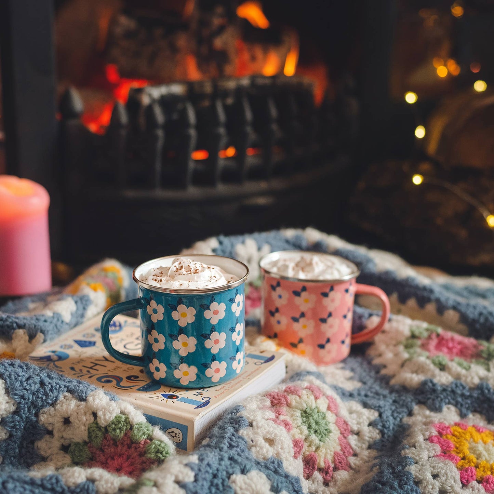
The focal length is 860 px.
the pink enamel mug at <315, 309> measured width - 92 mm
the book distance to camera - 651 mm
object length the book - 192 mm
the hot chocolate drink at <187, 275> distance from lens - 654 mm
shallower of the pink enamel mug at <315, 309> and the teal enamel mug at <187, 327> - the teal enamel mug
